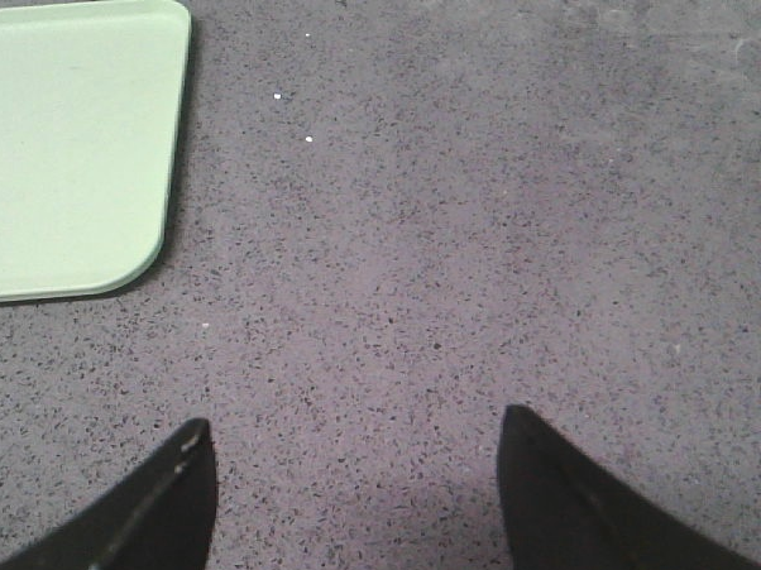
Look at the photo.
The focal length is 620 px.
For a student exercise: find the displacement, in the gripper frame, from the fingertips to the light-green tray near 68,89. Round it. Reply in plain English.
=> 20 cm left, 5 cm up and 35 cm forward in the hand's frame.
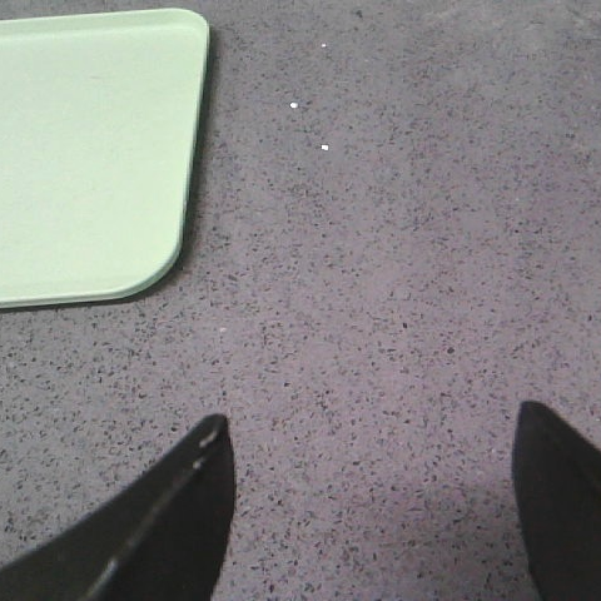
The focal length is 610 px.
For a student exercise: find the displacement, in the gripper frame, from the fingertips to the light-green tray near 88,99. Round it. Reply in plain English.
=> 20 cm left, 4 cm up and 35 cm forward in the hand's frame.
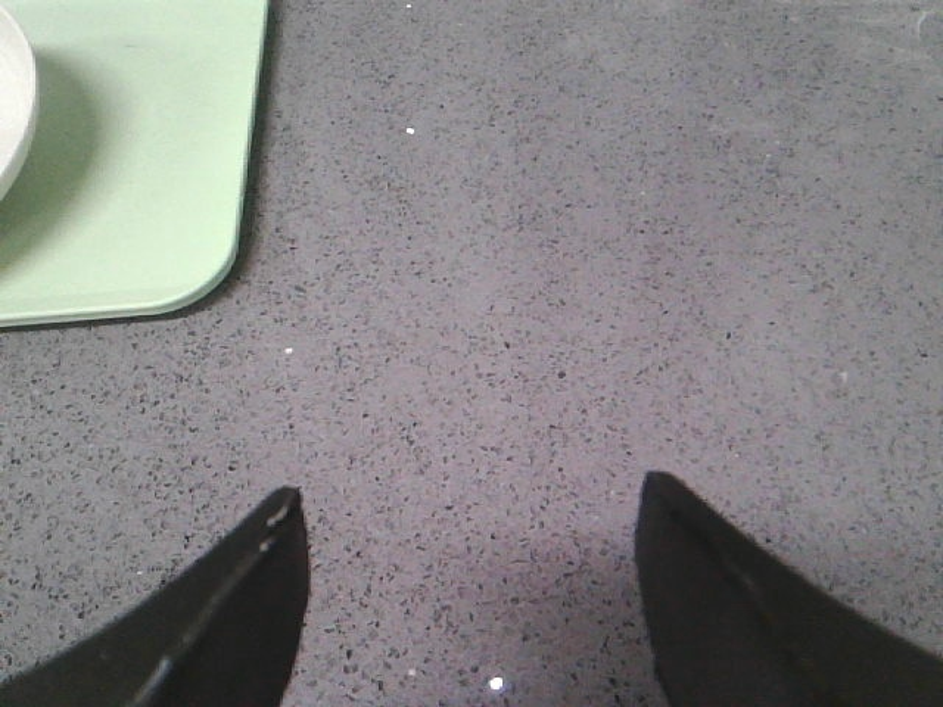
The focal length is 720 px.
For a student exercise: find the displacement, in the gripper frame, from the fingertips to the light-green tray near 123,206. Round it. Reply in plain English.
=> 18 cm left, 0 cm up and 26 cm forward in the hand's frame.
